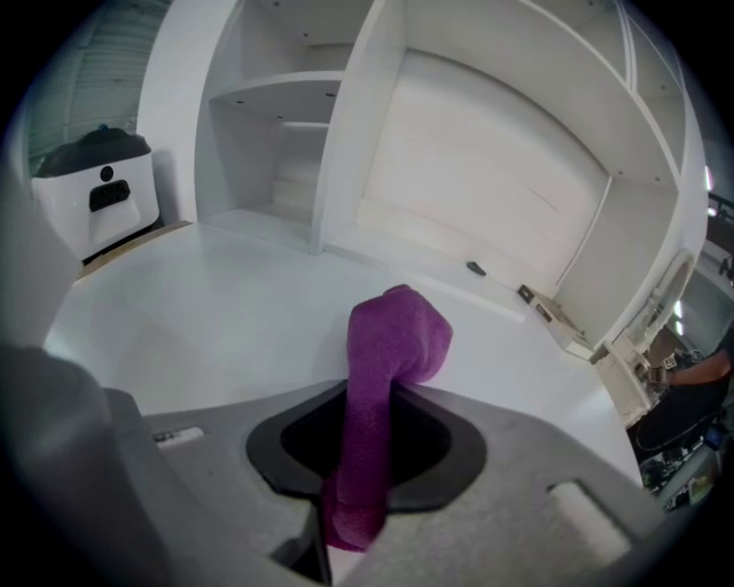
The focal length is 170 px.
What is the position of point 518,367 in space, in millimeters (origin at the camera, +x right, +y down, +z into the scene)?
(192, 93, 175)

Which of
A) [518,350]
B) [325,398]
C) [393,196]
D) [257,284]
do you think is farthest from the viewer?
[393,196]

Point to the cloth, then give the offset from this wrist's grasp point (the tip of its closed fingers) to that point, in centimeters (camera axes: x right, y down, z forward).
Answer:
[390,345], offset (1.9, -2.3, -0.5)

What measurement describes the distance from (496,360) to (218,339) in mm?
283

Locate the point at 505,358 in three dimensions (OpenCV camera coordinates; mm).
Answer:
(173, 80, 183)

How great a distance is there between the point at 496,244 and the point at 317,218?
45.4 centimetres

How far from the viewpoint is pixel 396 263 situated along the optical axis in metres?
0.283

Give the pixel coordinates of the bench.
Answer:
(205,310)

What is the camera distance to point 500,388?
0.144 meters

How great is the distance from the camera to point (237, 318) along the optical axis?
0.430 feet

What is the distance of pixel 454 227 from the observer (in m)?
0.406

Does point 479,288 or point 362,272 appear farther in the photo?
point 479,288

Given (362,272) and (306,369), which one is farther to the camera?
(362,272)

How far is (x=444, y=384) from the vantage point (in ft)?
0.446

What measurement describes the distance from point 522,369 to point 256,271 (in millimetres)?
360

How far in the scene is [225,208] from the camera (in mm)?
290

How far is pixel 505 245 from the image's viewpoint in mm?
399

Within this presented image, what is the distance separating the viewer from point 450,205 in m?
0.383

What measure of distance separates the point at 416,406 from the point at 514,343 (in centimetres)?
24.5
